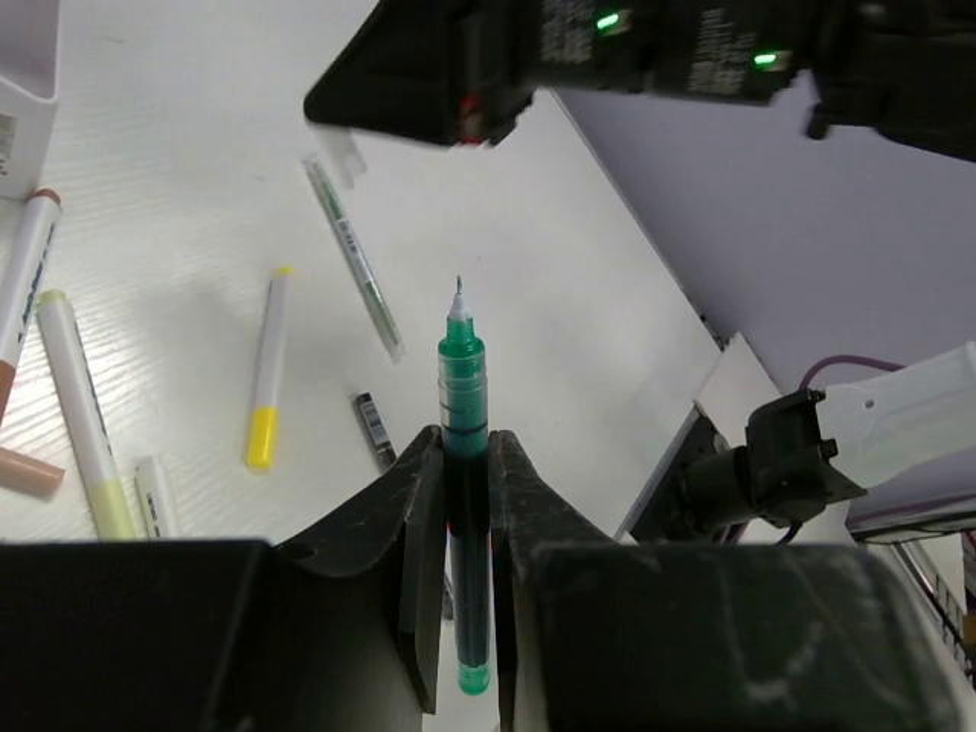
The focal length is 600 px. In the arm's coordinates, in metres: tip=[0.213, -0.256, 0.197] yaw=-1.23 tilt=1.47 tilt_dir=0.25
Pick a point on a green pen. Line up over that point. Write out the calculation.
Green pen: pixel (464, 374)
Where the gripper would land: (229, 577)
Gap right in the picture: about -0.021 m, after correcting for the viewing angle (in raw pixels, the point is right of the landing spot)
Gap up in the picture: about -0.002 m
Picture right, in the arm's axes = (cos(yaw), sin(yaw)) = (cos(-1.23), sin(-1.23)) = (0.334, -0.942)
Picture up, in the arm's axes = (-sin(yaw), cos(yaw)) = (0.942, 0.334)
Move = gap right * picture right + gap up * picture up = -0.021 * (0.334, -0.942) + (-0.002) * (0.942, 0.334) = (-0.009, 0.019) m
Target = tip + move = (0.213, -0.256) + (-0.009, 0.019) = (0.204, -0.237) m
Distance to move = sqrt((-0.009)^2 + 0.019^2) = 0.021 m
Already lined up (within 0.02 m)? 0.021 >= 0.02, so no
